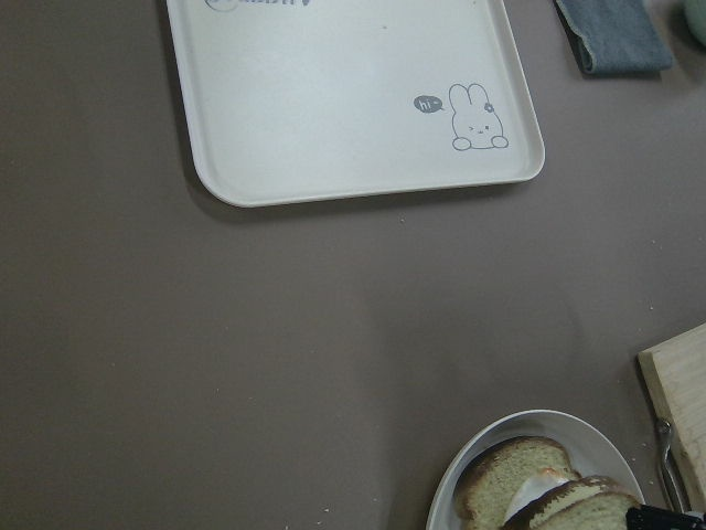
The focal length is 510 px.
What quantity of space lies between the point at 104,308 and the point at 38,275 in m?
0.042

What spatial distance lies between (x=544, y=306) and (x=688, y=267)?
0.196 m

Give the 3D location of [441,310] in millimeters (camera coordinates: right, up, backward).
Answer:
(69, -34, -404)

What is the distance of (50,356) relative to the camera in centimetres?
30.0

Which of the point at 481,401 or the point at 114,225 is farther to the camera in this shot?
the point at 481,401

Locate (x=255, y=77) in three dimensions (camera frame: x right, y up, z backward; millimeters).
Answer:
(-74, 143, -387)

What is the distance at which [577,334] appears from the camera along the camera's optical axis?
1.470 ft

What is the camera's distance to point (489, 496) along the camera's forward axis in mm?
359

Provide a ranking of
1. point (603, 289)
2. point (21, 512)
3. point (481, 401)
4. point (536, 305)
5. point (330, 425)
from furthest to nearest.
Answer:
point (603, 289) > point (536, 305) > point (481, 401) > point (330, 425) > point (21, 512)

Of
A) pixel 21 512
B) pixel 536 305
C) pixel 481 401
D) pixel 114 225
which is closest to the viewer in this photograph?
pixel 21 512

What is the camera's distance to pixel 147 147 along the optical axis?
347 millimetres

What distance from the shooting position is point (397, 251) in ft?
1.314

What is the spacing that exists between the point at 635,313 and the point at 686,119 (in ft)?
0.827

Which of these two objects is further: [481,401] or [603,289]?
[603,289]

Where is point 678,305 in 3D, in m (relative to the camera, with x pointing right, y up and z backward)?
(0.319, -0.037, -0.502)

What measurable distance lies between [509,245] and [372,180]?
0.135m

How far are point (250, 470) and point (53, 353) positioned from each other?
0.138 meters

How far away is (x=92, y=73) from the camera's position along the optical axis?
34.3 centimetres

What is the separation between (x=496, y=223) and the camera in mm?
443

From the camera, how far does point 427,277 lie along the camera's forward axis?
40.6cm

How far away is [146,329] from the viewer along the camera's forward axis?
12.68 inches

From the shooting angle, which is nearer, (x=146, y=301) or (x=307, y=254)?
(x=146, y=301)

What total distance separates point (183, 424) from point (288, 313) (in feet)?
0.319
